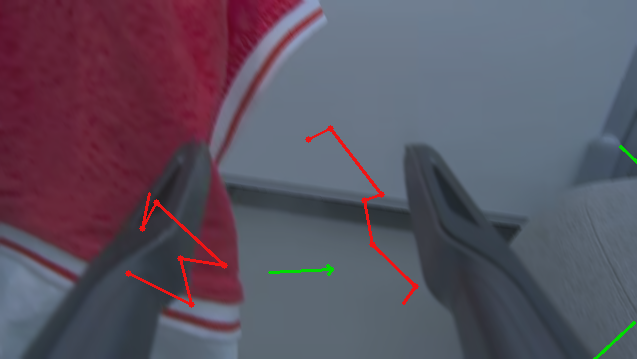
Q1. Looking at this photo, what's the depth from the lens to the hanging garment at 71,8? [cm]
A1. 12.7cm.

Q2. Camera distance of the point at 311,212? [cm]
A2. 85.8cm.

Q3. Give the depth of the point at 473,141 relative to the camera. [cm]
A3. 69.8cm.

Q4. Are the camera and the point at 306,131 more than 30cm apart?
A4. Yep.

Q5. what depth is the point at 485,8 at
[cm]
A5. 58.7cm.

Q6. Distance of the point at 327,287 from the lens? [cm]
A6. 73.3cm.

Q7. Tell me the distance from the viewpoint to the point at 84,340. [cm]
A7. 6.7cm.

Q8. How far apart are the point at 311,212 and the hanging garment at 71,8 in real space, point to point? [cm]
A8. 74.0cm.

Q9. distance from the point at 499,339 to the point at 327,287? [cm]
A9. 67.6cm.

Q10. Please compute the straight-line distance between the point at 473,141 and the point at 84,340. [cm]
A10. 68.2cm.

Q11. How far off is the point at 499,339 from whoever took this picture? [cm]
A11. 7.0cm.

